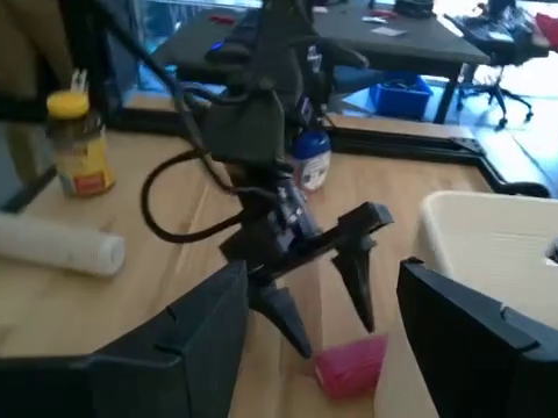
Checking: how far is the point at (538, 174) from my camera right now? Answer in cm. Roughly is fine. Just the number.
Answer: 247
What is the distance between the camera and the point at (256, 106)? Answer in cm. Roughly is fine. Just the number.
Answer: 29
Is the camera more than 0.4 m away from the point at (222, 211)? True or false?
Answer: true
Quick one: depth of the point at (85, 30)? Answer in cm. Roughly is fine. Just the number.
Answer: 61
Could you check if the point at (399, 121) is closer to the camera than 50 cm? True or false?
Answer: false
